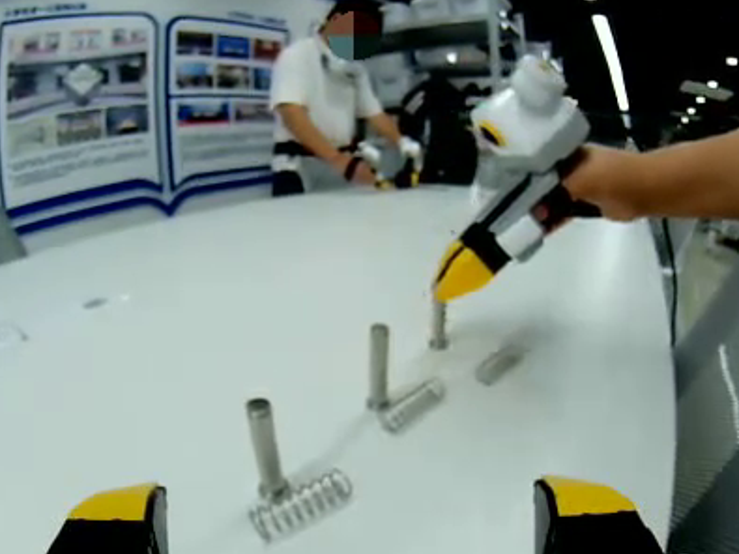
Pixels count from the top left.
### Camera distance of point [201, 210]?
Roughly 2308 millimeters.

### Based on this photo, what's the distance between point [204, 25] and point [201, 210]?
Around 1224 millimeters.

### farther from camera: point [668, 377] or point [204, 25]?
I'd go with point [204, 25].

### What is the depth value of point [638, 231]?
912 millimeters from the camera.

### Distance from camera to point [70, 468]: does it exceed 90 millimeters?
Yes.

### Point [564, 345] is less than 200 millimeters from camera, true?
No.

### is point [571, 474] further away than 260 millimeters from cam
No.

